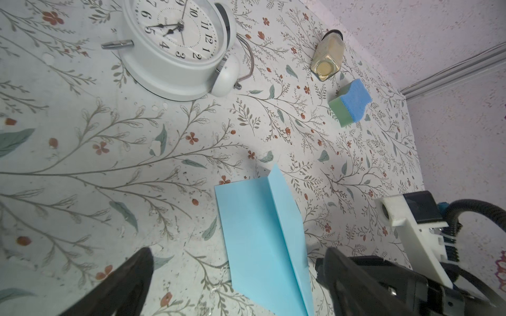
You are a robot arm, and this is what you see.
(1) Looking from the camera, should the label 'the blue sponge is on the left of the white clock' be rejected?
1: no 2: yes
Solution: 2
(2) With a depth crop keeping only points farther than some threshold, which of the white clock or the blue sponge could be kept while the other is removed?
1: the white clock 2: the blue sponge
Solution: 2
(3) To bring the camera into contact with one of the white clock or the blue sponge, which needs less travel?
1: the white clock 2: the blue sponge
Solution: 1
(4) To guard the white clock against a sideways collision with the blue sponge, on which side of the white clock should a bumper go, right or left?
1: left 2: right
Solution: 2
